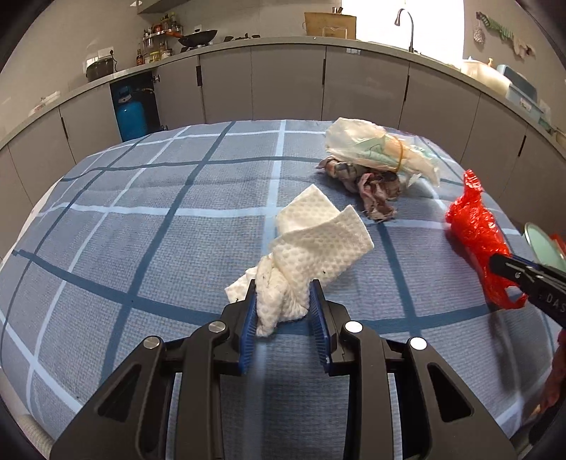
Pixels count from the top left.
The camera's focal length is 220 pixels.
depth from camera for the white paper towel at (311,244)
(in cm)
approximately 11.6 cm
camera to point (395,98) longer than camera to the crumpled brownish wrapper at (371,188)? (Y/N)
Y
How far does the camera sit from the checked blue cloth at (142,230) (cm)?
approximately 18.5 cm
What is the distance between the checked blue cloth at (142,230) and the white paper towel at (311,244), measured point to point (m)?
approximately 0.171 m
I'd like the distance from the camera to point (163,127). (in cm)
approximately 146.5 cm
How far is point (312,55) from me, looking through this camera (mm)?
approximately 843 mm
